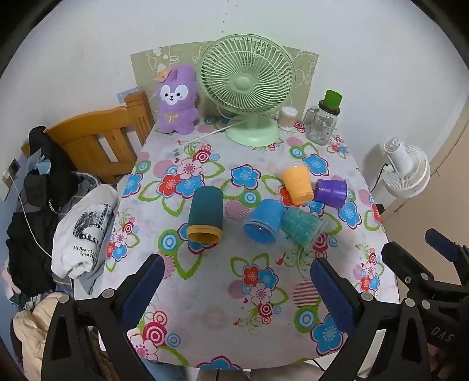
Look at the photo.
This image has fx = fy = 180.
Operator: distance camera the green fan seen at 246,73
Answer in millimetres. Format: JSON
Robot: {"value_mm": 295}
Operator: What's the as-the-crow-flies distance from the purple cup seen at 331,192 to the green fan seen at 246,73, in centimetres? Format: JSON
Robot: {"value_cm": 32.1}
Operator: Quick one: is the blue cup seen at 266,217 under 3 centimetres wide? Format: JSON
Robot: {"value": false}
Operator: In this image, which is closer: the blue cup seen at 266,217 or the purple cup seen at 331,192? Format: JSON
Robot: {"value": "blue cup"}
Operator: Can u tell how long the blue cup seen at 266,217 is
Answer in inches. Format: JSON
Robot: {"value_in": 3.7}
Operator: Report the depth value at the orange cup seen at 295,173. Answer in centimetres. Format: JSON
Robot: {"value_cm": 38.7}
